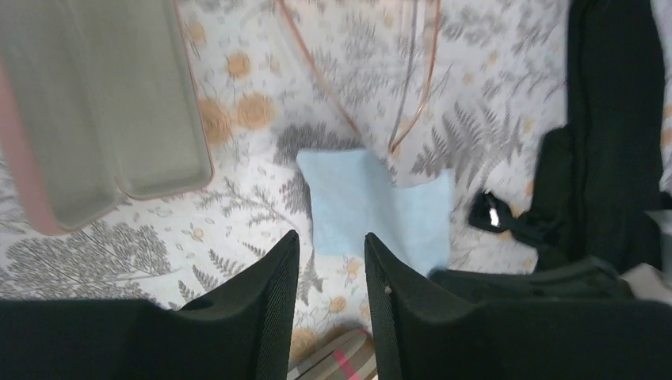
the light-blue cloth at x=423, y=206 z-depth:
0.371 m
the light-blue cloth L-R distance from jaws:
0.095 m to the right
